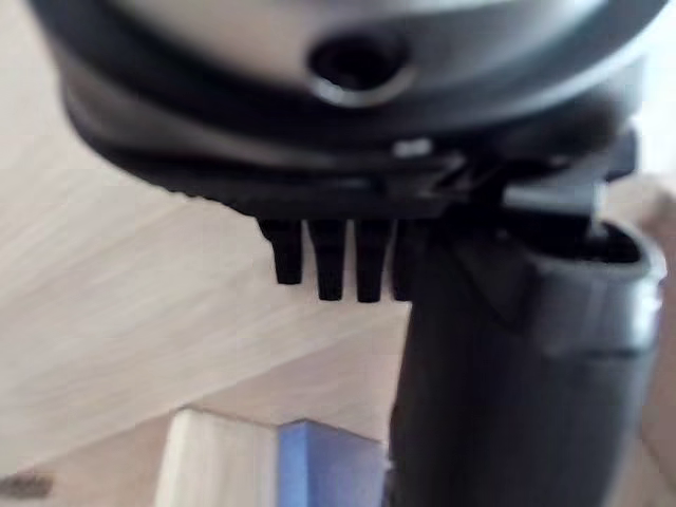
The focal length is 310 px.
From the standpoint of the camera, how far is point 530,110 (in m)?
0.046

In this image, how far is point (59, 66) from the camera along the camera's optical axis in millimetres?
52

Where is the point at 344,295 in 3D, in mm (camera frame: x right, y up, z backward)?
(-3, -10, -146)

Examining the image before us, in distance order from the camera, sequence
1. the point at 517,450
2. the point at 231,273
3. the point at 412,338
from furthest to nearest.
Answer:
the point at 231,273
the point at 412,338
the point at 517,450

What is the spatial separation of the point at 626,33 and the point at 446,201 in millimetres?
35

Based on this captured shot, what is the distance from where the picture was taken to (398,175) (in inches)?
2.42

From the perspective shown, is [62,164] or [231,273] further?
[231,273]

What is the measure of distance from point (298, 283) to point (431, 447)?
90mm

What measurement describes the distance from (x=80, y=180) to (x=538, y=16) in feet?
0.441

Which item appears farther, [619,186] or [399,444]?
[619,186]

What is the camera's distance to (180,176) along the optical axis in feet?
0.198

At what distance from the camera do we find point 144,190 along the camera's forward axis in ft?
0.367

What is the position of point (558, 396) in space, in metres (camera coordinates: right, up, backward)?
(0.027, -0.016, -0.041)

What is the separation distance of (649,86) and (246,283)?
0.162 m

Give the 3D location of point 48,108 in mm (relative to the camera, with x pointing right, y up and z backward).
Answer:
(-90, 50, -92)

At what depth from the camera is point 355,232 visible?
11.0 cm

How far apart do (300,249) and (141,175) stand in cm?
6.7

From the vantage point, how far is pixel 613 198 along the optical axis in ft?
0.405

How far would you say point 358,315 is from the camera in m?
0.155

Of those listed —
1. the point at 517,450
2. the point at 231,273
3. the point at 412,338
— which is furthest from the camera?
the point at 231,273

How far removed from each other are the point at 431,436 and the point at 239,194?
63 millimetres

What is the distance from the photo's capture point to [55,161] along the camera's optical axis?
103 millimetres
